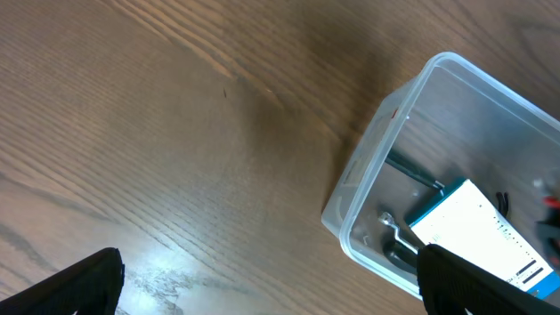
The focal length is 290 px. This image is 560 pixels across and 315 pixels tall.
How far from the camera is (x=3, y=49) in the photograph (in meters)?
0.277

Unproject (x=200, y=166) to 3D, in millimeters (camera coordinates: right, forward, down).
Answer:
(-81, 296, 10)

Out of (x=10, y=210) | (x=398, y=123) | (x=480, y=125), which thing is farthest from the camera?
(x=480, y=125)

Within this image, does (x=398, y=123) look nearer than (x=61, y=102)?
Yes

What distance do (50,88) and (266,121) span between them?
21.5cm

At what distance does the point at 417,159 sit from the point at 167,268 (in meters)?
0.293

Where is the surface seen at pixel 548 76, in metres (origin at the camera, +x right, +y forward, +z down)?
(0.343, 0.365, -0.103)

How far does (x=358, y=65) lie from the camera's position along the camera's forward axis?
1.079ft

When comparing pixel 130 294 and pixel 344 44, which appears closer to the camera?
pixel 130 294

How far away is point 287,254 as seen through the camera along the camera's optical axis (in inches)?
11.93

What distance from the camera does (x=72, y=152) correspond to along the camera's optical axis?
280mm

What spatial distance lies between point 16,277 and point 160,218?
0.449ft

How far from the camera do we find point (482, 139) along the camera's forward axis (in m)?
0.345

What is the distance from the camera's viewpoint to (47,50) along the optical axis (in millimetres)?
283

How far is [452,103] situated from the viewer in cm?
34.3

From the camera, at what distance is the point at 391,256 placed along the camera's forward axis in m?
0.314

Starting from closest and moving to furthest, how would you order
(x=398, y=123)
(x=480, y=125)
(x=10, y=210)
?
(x=398, y=123), (x=10, y=210), (x=480, y=125)

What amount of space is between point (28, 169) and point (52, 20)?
0.149m

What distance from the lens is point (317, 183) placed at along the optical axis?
1.026 feet

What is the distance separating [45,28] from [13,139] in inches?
4.44

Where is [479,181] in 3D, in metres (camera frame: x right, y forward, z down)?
(0.237, 0.341, 0.029)

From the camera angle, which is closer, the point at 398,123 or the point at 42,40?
the point at 398,123

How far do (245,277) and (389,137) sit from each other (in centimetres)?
19.7
